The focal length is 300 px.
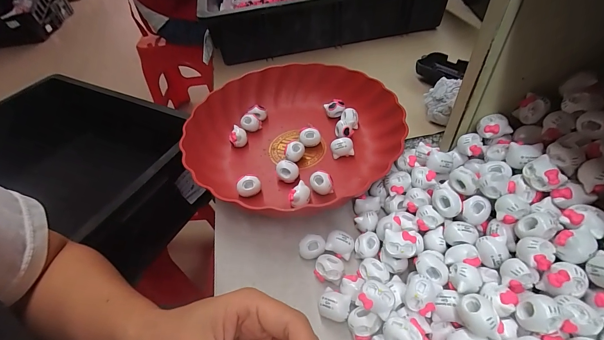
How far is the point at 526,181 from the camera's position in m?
0.240

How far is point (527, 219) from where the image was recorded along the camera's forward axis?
22.1 cm

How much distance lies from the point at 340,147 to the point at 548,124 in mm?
189

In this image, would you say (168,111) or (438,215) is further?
(168,111)

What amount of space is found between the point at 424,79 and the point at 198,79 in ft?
4.558

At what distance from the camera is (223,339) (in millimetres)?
163

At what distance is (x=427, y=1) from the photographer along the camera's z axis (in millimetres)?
513

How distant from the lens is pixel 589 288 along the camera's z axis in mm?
192

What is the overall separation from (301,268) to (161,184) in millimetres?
319

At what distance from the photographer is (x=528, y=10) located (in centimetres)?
21.5

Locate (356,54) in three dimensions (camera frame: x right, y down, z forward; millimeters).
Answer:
(104, -221, 568)

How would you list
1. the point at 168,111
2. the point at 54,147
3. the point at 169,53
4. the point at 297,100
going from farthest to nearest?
the point at 169,53 > the point at 54,147 > the point at 168,111 > the point at 297,100

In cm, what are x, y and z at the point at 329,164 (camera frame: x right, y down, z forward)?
(3.3, -0.6, 35.2)

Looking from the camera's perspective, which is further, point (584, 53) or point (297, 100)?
point (297, 100)

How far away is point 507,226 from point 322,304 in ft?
0.524

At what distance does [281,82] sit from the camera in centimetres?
41.1

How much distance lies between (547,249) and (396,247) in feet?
0.328

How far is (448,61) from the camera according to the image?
1.480 ft

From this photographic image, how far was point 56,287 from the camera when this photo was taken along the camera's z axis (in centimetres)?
24.1

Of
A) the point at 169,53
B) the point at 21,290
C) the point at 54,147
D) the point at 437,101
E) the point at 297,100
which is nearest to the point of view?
the point at 21,290

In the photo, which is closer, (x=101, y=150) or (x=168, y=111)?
(x=168, y=111)

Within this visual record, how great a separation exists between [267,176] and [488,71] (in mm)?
232

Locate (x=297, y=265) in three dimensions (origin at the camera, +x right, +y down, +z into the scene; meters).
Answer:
(-0.005, 0.089, 0.275)
